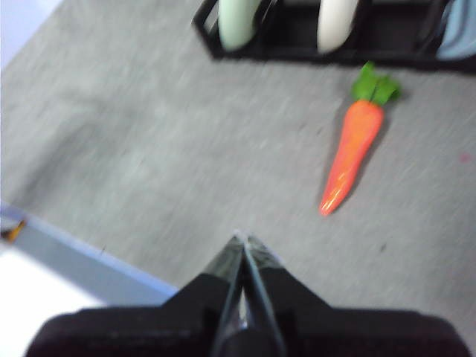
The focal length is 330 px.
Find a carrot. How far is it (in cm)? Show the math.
Position in the image: (372, 91)
Edge pixels: (324, 191), (382, 76)
Span in pixels = sqrt((382 - 324)^2 + (191 - 76)^2) = 129 px
Physical span: about 14.3 cm
Distance = focal length * physical span / span in pixels = 330 * 14.3 / 129 = 36.6 cm
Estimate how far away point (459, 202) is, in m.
0.34
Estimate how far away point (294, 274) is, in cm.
35.7
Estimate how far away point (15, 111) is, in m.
0.67
